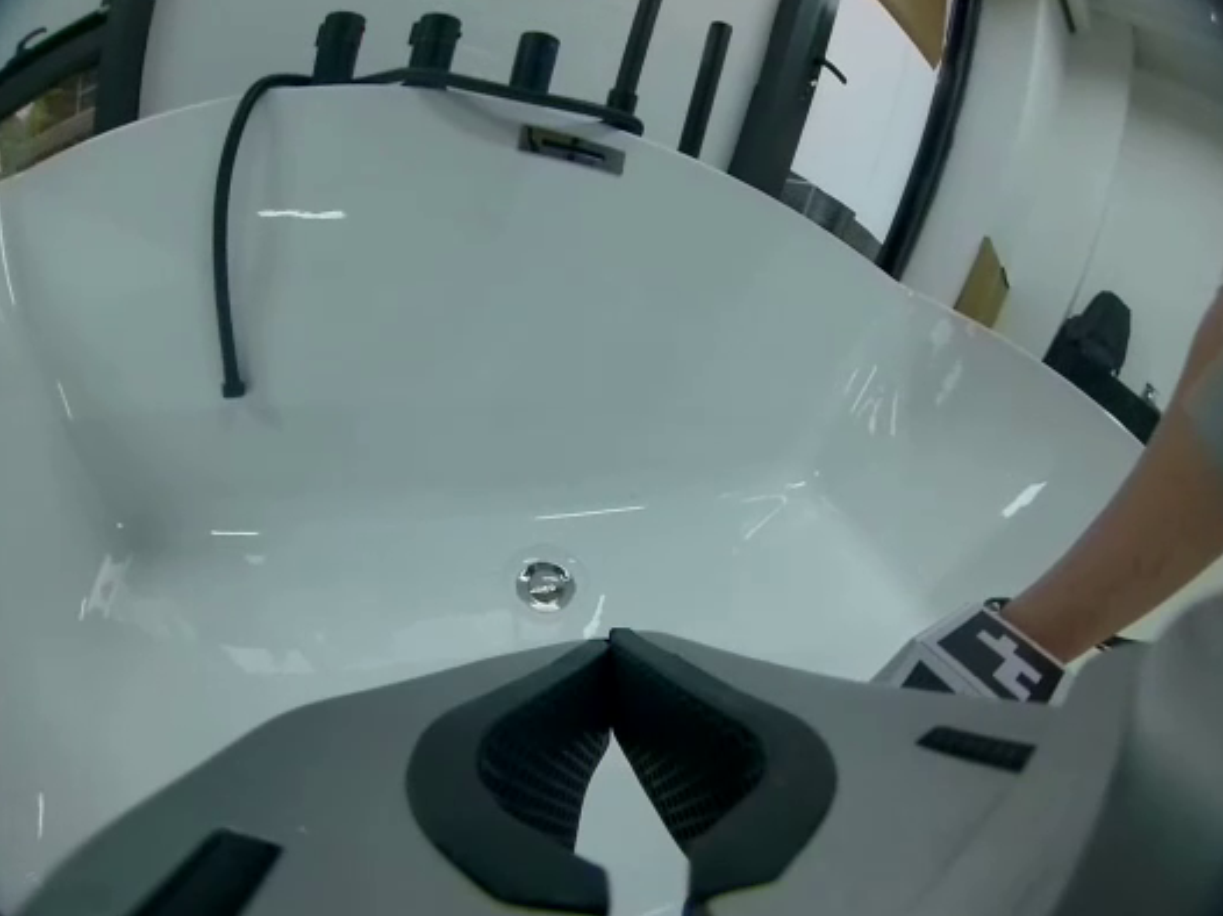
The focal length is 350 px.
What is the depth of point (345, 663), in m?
0.246
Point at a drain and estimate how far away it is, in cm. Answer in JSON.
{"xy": [540, 584], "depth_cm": 36.9}
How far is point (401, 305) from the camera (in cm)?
26.8
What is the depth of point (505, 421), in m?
0.360
